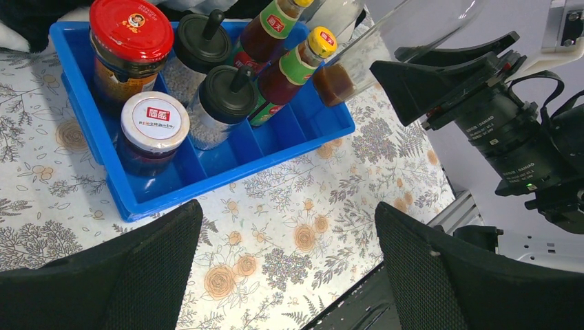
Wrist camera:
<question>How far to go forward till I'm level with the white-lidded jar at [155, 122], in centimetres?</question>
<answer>~13.3 centimetres</answer>
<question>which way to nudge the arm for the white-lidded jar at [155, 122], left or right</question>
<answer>left</answer>
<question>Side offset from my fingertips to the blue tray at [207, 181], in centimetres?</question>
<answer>left by 8.7 centimetres</answer>
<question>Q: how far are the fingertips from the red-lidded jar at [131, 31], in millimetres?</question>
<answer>~218 millimetres</answer>
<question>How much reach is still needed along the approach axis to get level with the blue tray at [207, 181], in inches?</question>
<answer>~4.1 inches</answer>
